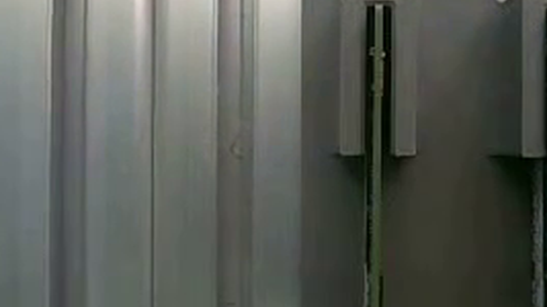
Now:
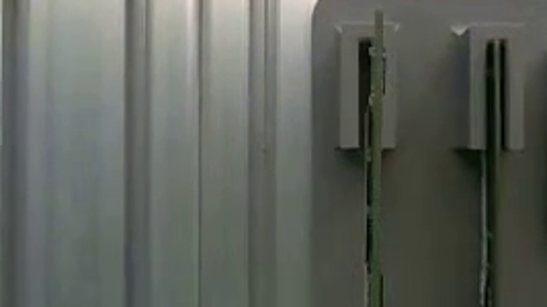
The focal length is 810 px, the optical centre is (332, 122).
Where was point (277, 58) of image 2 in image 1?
[256, 30]
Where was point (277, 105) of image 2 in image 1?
[256, 95]
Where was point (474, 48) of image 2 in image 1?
[528, 15]
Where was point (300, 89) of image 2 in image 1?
[286, 73]
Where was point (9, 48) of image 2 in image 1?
out of view
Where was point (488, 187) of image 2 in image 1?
out of view
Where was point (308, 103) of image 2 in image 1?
[297, 93]
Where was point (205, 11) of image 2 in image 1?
out of view
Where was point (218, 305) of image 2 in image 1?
out of view
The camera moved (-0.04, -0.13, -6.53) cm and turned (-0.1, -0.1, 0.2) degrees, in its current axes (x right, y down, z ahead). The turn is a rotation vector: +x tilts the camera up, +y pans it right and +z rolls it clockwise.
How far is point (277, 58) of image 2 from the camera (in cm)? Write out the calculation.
Match in image 1: (256, 30)
Lens distortion: small
Corrected for the turn = (256, 30) rotated by (0.1, 0.1, -0.2) degrees = (257, 29)
Parallax in y = 29 − 58 = -29 px
Pixels from centre = 29 − 122 = -93 px
Depth = (focal length × move down − pixels from centre × move ahead) / parallax = (810 × (-0.13) − (-93) × (-6.53)) / (-29) = (-105.3 − 607.29) / (-29) = -712.59 / (-29) = 24.6 cm
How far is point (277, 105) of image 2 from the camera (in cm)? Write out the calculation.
Match in image 1: (256, 95)
Lens distortion: small
Corrected for the turn = (256, 95) rotated by (0.1, 0.1, -0.2) degrees = (257, 94)
Parallax in x = 257 − 277 = -20 px
Pixels from centre = 257 − 332 = -75 px
Depth = (focal length × move right − pixels from centre × move ahead) / parallax = (810 × (-0.04) − (-75) × (-6.53)) / (-20) = (-32.4 − 489.75) / (-20) = -522.15 / (-20) = 26.1 cm
